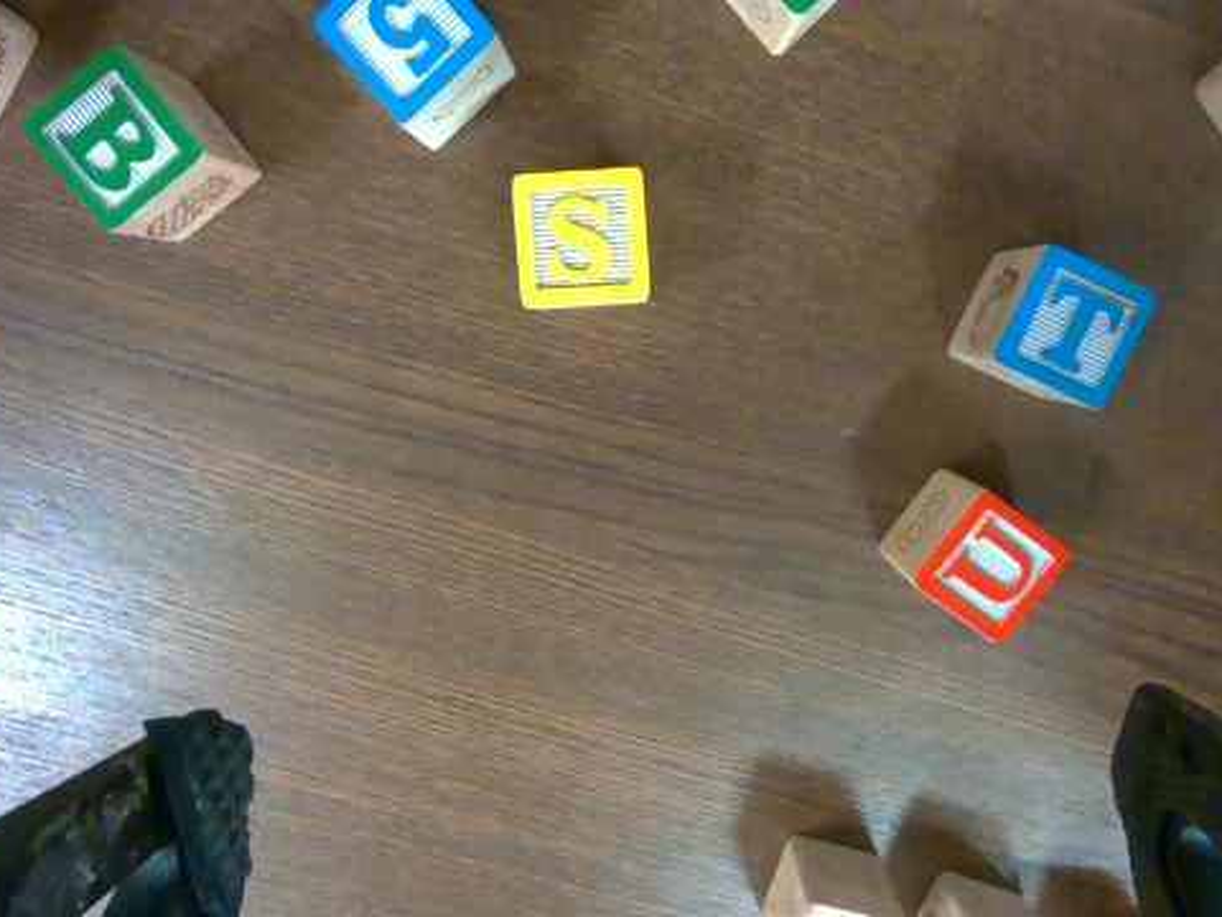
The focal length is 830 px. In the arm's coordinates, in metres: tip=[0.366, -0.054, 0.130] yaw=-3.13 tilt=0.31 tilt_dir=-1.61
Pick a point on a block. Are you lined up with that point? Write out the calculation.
Block: pixel (133, 138)
Spot straight below the gripper: (647, 509)
Error right in the picture ≈ -0.117 m
Error up in the picture ≈ 0.091 m
Picture right, in the arm's axes = (cos(yaw), sin(yaw)) = (cos(-3.13), sin(-3.13)) = (-1.000, -0.012)
Picture up, in the arm's axes = (-sin(yaw), cos(yaw)) = (0.012, -1.000)
Move = error right × picture right + error up × picture up = -0.117 × (-1.000, -0.012) + 0.091 × (0.012, -1.000) = (0.118, -0.090) m
New position = tip + move = (0.366, -0.054) + (0.118, -0.090) = (0.484, -0.144) m
Distance to move = √(0.118² + (-0.090)²) = 0.148 m
Lined up (within 0.02 m)? 0.148 ≥ 0.02, so no
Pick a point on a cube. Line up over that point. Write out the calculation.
Cube: pixel (1055, 319)
Spot straight below the gripper: (647, 509)
Error right in the picture ≈ 0.096 m
Error up in the picture ≈ 0.053 m
Picture right, in the arm's axes = (cos(yaw), sin(yaw)) = (cos(-3.13), sin(-3.13)) = (-1.000, -0.012)
Picture up, in the arm's axes = (-sin(yaw), cos(yaw)) = (0.012, -1.000)
Move = error right × picture right + error up × picture up = 0.096 × (-1.000, -0.012) + 0.053 × (0.012, -1.000) = (-0.095, -0.054) m
New position = tip + move = (0.366, -0.054) + (-0.095, -0.054) = (0.271, -0.108) m
Distance to move = √((-0.095)² + (-0.054)²) = 0.109 m
Lined up before moving (within 0.02 m)? 0.109 ≥ 0.02, so no
